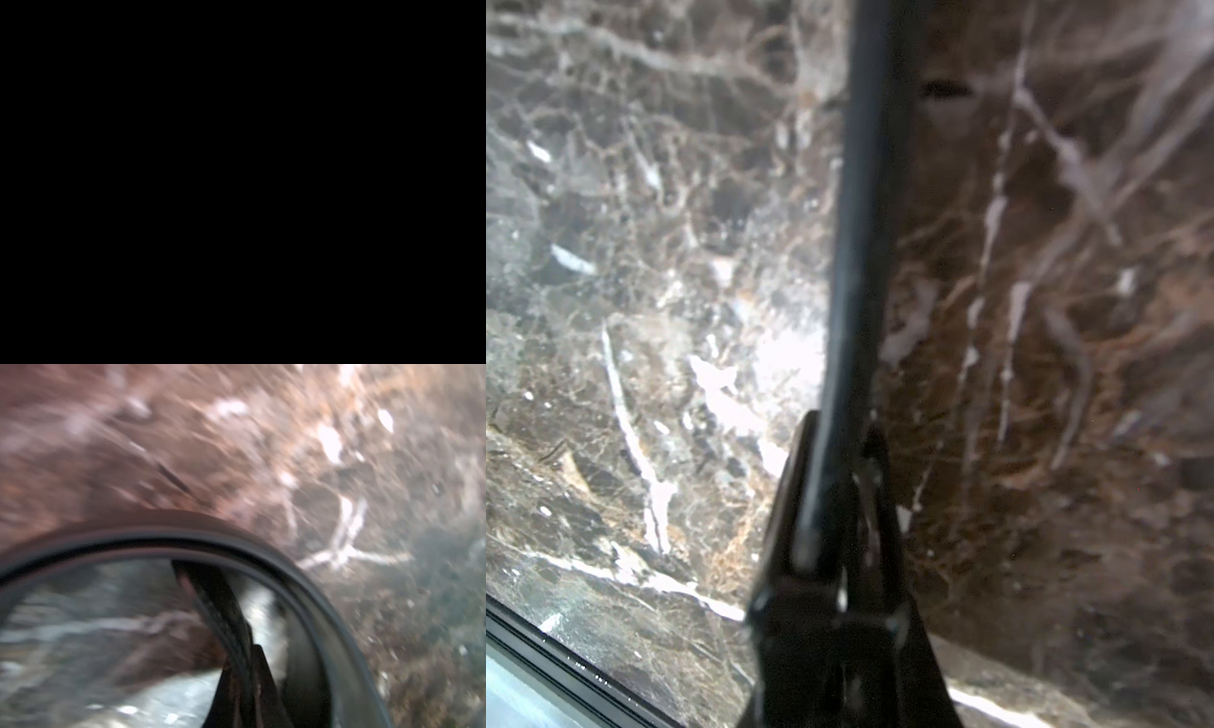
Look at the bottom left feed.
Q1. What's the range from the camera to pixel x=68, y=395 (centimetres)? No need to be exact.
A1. 6 cm.

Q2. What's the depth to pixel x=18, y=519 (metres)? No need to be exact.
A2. 0.07 m.

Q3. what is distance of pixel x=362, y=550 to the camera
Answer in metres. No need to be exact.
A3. 0.10 m.

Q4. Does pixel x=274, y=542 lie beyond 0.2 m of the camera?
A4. Nope.

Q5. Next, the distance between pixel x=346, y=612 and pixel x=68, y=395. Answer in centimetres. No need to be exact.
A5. 14 cm.

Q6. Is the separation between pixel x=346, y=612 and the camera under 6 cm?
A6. Nope.

